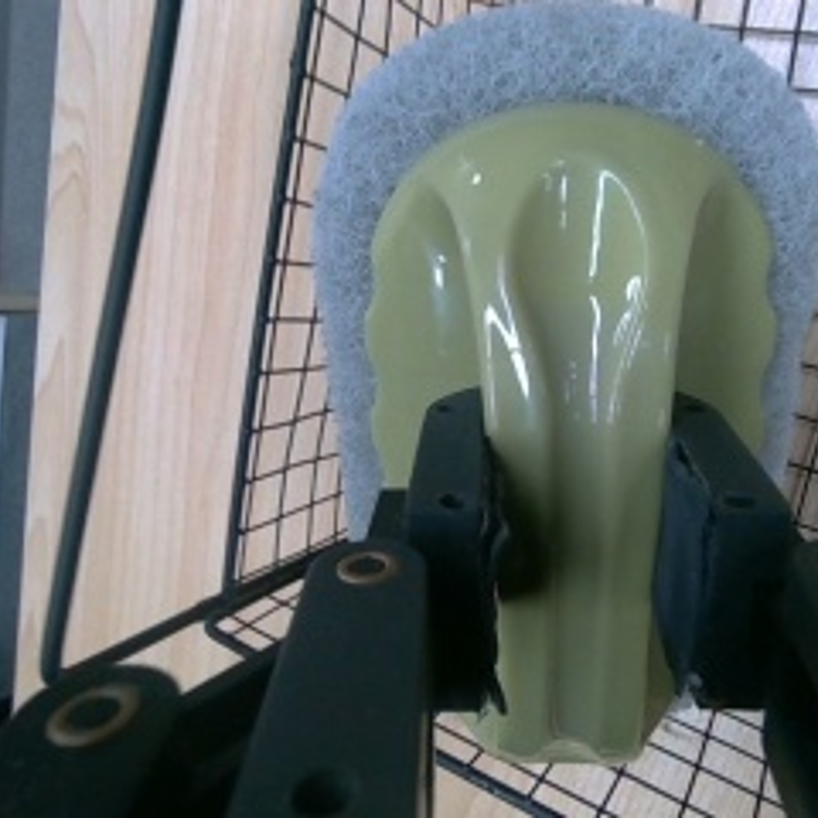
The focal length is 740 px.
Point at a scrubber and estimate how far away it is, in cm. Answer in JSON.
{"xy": [574, 213], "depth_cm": 8.7}
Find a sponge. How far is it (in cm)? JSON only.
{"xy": [523, 56], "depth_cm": 9.8}
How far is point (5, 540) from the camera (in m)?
1.345
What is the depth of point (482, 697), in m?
0.081
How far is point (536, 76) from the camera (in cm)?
9.9
